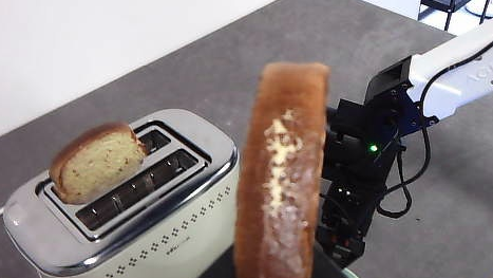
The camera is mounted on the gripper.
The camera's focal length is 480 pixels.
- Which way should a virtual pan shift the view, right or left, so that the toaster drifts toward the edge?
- Right
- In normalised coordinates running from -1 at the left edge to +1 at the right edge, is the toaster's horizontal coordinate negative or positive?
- Negative
